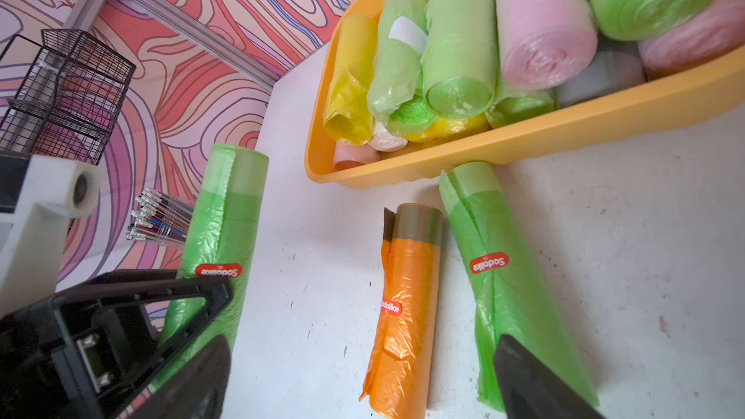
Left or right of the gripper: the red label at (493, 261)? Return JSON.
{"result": "right"}
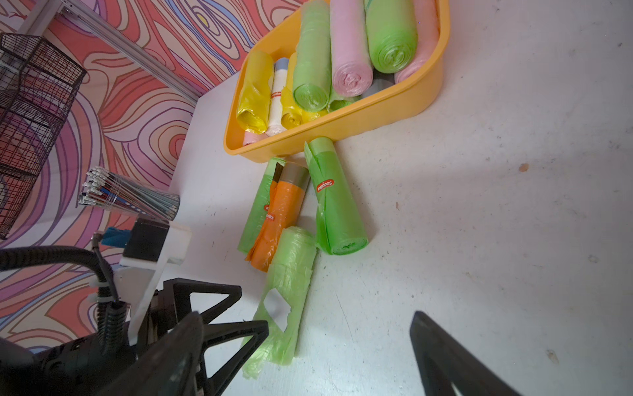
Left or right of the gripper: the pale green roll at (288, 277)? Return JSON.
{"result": "left"}
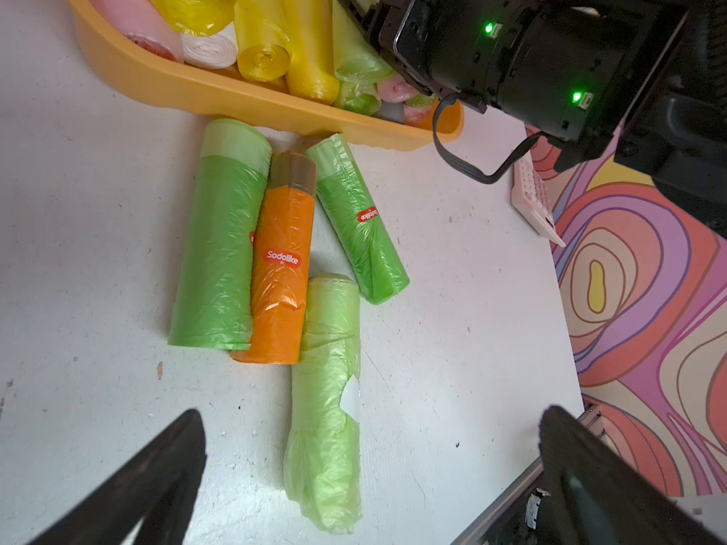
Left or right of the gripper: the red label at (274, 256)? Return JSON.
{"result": "left"}
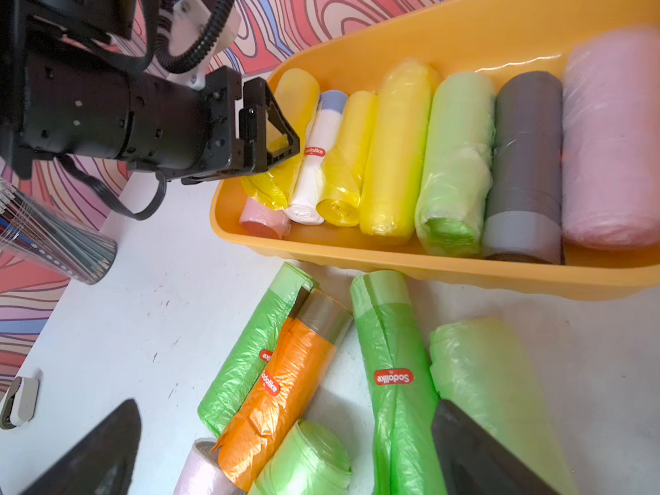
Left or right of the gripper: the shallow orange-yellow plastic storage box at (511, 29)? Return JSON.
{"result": "right"}
